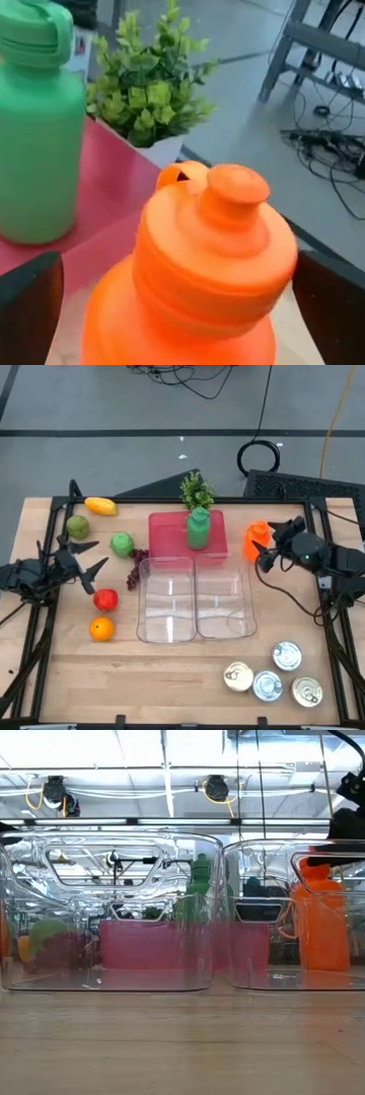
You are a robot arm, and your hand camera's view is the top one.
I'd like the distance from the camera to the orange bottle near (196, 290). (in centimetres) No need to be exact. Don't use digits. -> Nine centimetres
